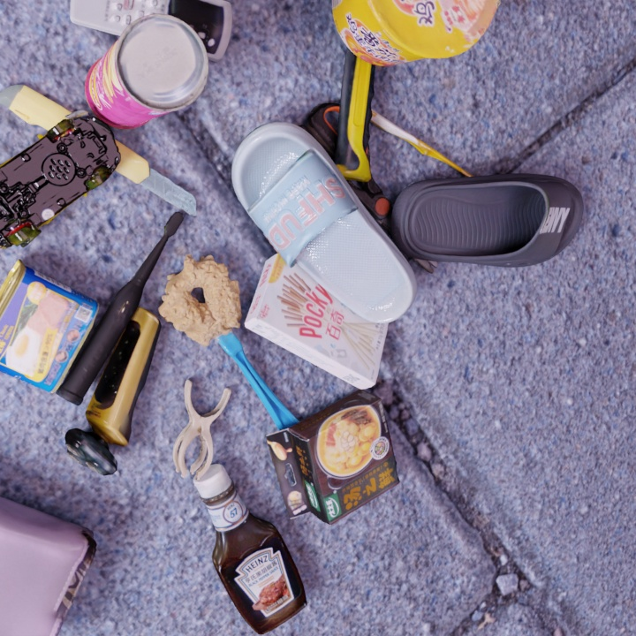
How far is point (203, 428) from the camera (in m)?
0.830
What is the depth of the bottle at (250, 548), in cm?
88.3
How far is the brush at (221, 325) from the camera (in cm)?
85.3
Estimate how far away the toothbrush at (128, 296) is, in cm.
78.9
